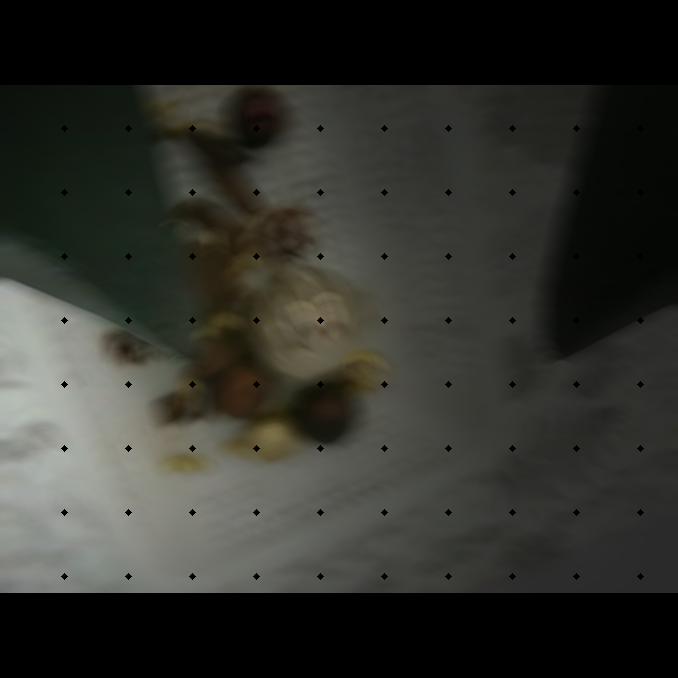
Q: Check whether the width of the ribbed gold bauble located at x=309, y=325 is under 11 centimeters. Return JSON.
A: {"answer": true}
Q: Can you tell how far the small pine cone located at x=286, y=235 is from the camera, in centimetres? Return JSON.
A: {"answer_cm": 39.5}
